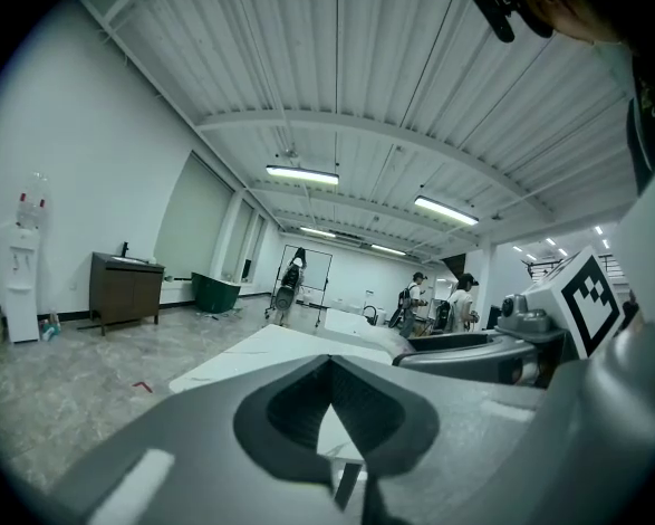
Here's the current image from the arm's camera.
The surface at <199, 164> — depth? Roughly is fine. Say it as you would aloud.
two hundred twenty-nine centimetres
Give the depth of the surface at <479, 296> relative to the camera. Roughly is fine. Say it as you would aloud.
two hundred seventy-seven centimetres
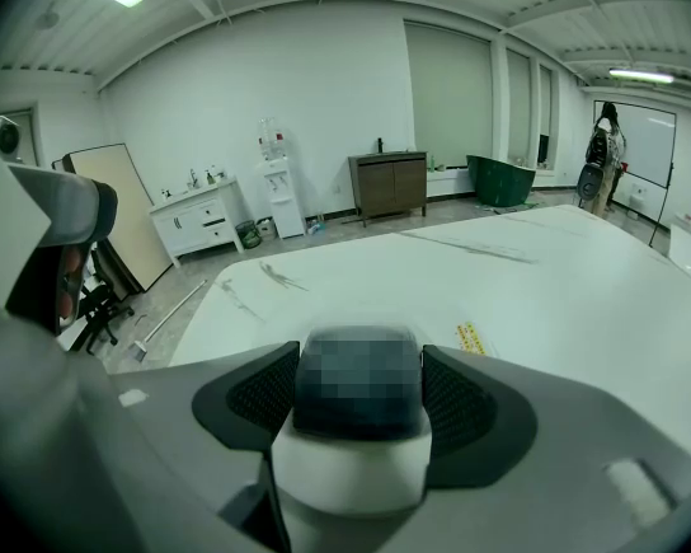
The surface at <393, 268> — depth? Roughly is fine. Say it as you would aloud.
twenty centimetres
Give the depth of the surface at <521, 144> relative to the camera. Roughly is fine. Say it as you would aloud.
two hundred seven centimetres
